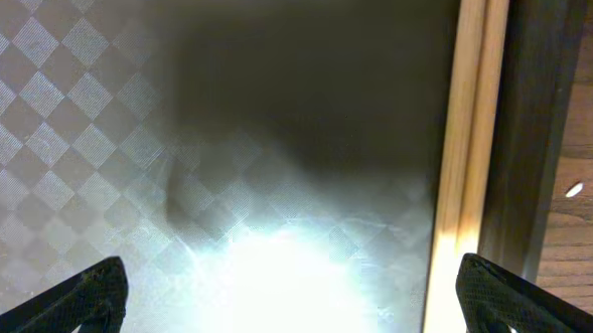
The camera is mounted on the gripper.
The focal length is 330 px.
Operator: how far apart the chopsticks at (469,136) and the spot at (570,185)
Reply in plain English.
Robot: The vector from the chopsticks at (469,136) to the spot at (570,185) has a length of 4.3 centimeters.
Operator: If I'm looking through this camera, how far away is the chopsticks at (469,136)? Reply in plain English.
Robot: The chopsticks at (469,136) lie at roughly 11.6 centimeters from the camera.
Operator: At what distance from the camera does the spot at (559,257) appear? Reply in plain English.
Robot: By my estimate, the spot at (559,257) is 12.5 centimeters from the camera.
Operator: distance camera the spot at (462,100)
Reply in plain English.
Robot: The distance from the camera to the spot at (462,100) is 11.2 centimeters.
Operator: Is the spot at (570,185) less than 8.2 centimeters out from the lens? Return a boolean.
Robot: false
